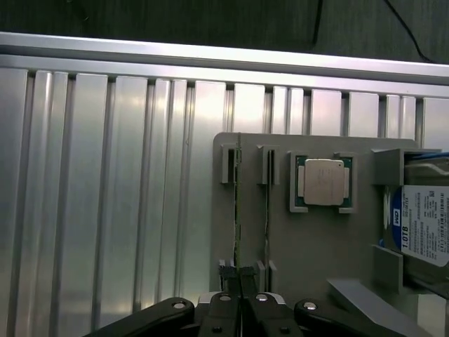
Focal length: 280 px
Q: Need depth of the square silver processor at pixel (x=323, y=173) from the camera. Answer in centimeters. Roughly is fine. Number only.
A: 26
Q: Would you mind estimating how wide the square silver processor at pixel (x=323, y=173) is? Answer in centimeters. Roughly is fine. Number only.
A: 4
